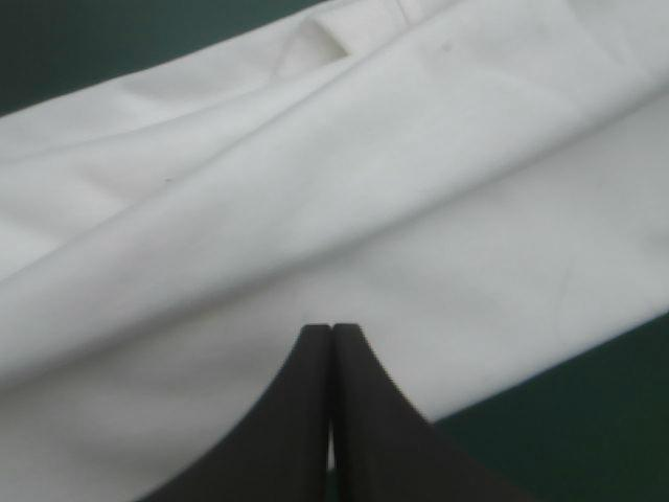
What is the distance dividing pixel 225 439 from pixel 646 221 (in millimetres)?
167

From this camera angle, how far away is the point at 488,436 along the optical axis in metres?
0.18

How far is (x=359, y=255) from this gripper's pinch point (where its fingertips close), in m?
0.05

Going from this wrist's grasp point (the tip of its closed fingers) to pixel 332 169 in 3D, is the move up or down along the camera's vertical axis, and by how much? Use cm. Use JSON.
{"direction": "up", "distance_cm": 4.9}

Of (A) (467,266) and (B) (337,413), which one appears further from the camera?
(A) (467,266)

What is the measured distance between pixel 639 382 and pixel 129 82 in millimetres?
201

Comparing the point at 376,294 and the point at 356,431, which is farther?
the point at 376,294

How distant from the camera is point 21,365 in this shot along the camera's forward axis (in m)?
0.15

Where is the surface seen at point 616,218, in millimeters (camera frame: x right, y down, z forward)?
(98, -2, 178)

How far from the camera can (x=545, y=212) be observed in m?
0.17

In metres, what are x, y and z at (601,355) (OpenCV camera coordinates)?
(0.096, 0.046, 0.184)

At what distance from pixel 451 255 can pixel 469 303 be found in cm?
1.8

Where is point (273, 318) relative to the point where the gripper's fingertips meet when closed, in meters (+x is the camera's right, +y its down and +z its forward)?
(-0.020, -0.002, 0.046)

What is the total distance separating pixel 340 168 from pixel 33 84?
3.70 inches

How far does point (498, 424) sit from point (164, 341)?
0.383 feet

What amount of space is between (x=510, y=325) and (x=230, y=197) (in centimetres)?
10.3

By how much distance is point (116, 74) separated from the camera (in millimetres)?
157

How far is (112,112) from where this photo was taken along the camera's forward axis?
15.8 centimetres

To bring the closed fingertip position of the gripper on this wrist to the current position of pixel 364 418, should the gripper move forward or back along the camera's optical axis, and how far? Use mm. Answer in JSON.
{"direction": "back", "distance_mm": 42}

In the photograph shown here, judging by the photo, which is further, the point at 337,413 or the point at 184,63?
the point at 184,63

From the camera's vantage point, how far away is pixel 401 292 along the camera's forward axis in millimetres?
170

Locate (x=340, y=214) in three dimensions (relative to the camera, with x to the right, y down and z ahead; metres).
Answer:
(0.003, -0.003, 0.160)

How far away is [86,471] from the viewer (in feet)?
0.54

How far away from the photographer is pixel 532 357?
179 mm

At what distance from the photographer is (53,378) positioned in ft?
0.52
